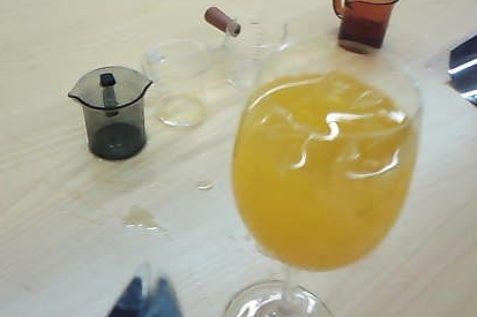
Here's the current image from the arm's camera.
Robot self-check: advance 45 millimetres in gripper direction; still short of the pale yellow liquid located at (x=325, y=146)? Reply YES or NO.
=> YES.
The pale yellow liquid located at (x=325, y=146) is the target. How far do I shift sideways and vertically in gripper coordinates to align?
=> Right 5.8 centimetres / down 4.0 centimetres.
